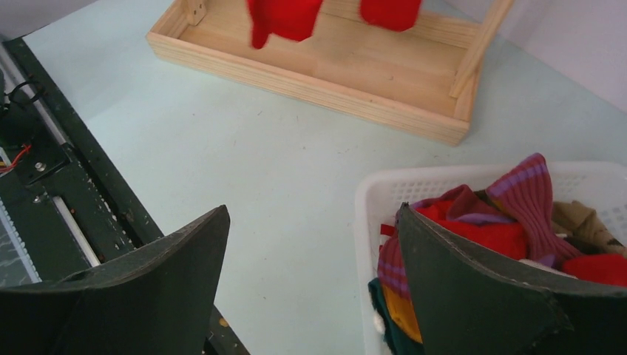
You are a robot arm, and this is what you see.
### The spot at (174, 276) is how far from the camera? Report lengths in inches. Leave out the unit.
4

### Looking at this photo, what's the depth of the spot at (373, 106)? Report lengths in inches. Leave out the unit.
20

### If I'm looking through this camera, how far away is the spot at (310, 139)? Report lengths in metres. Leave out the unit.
0.53

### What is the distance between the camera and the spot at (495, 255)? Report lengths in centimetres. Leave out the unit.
9

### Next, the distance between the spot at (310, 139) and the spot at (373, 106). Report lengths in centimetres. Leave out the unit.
11

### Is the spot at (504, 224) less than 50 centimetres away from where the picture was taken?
yep

